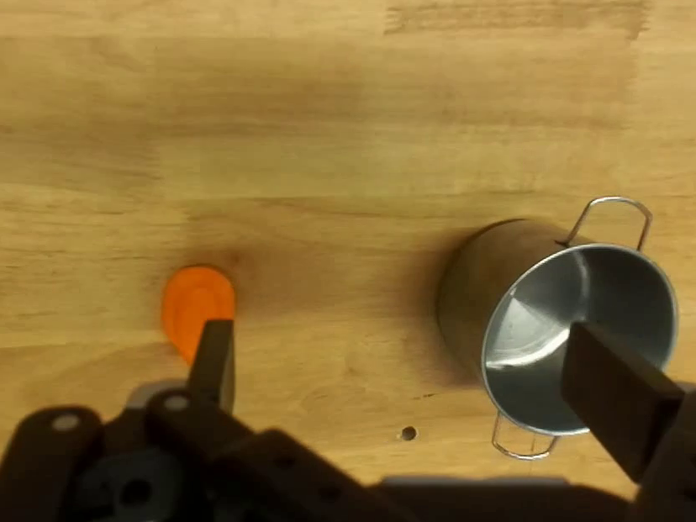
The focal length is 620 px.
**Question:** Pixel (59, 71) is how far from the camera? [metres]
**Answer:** about 0.271 metres

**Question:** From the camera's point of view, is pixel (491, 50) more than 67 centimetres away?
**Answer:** no

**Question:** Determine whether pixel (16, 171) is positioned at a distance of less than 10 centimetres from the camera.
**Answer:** no

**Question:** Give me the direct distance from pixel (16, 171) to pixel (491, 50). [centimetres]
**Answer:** about 23.6 centimetres

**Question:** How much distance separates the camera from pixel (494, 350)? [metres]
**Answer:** about 0.353 metres

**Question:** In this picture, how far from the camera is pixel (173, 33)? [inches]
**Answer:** about 10.9 inches

